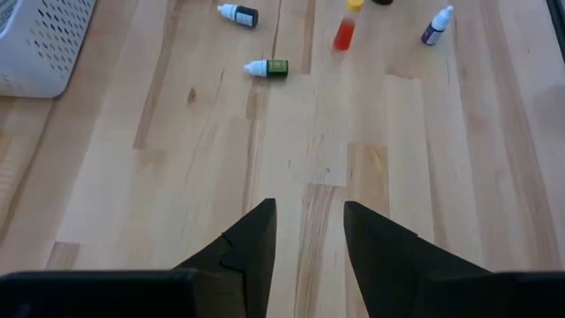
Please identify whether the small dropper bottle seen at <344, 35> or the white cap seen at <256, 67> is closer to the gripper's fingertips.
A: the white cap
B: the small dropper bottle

A

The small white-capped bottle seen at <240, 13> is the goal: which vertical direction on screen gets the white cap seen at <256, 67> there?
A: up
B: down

A

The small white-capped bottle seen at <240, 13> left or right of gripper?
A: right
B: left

B

